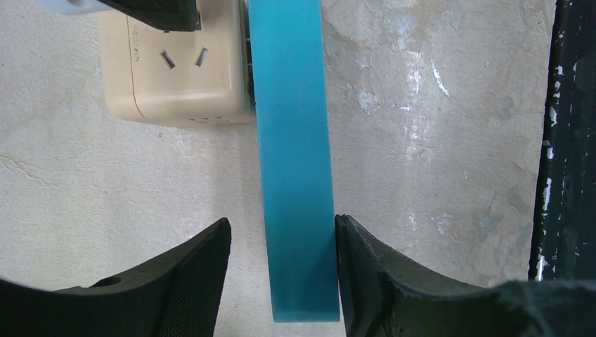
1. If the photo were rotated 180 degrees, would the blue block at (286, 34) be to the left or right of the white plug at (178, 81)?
Left.
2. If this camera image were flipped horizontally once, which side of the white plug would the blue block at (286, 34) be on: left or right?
Left.
